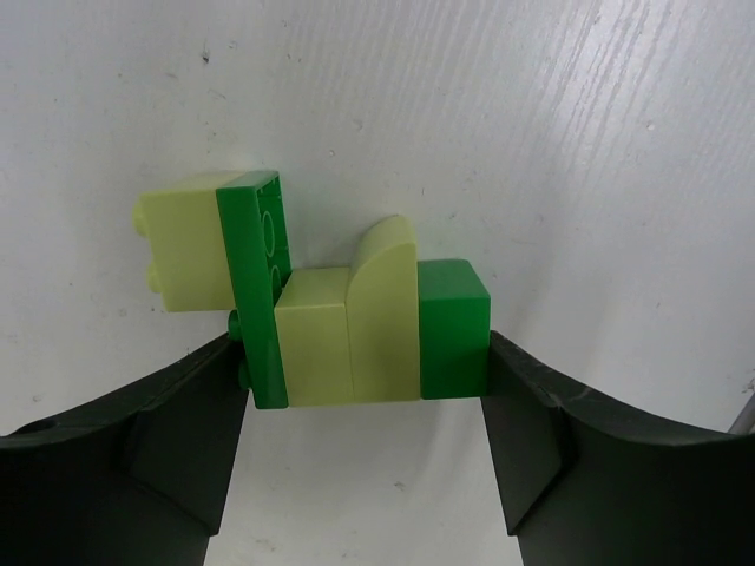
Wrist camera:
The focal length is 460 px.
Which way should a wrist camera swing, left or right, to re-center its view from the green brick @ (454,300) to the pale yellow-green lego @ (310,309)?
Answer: left
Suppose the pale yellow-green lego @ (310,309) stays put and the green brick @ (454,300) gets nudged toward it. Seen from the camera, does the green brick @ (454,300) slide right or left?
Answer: left
